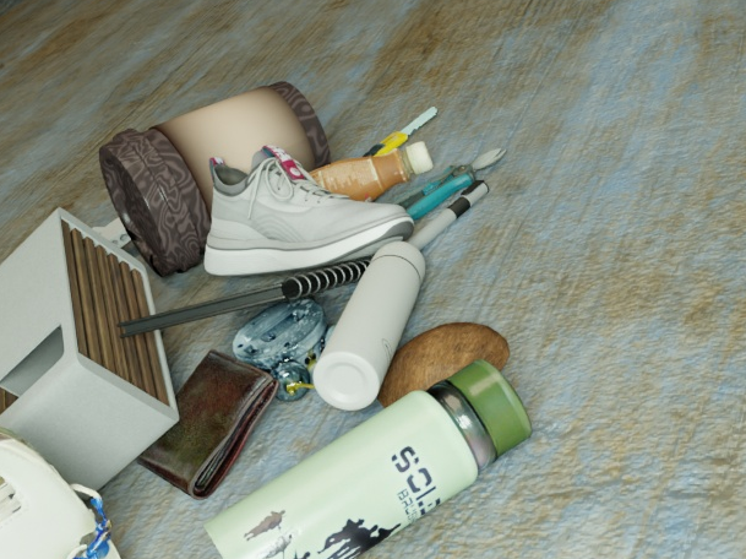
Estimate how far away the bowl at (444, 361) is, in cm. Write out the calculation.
Opposite edges: (380, 390), (509, 347)
Actual span across the view ≈ 11.0 cm
Span in pixels = √((509 - 380)² + (390 - 347)²) = 136 px
Focal length ≈ 1120 px
Distance from the camera = focal length · actual span / span in pixels = 1120 · 11.0 / 136 = 90.6 cm
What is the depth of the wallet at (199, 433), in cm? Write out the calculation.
Opposite edges: (245, 364), (172, 485)
Actual span across the view ≈ 11.9 cm
Span in pixels = √((245 - 172)² + (485 - 364)²) = 141 px
Distance from the camera = focal length · actual span / span in pixels = 1120 · 11.9 / 141 = 94.5 cm
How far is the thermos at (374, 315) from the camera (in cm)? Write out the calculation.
Opposite edges: (414, 245), (333, 407)
Actual span across the view ≈ 15.3 cm
Span in pixels = √((414 - 333)² + (407 - 245)²) = 181 px
Distance from the camera = focal length · actual span / span in pixels = 1120 · 15.3 / 181 = 94.7 cm
